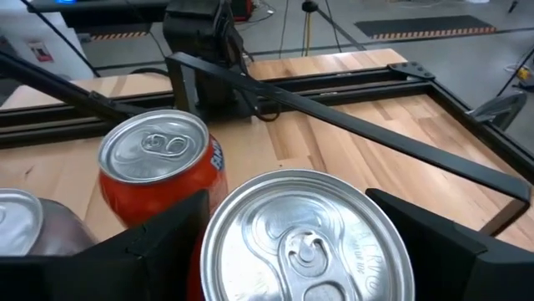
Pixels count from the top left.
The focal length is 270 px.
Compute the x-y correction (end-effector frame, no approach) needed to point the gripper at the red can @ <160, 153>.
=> left 6.2 centimeters, then up 0.8 centimeters
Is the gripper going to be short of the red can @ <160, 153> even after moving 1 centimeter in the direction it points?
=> yes
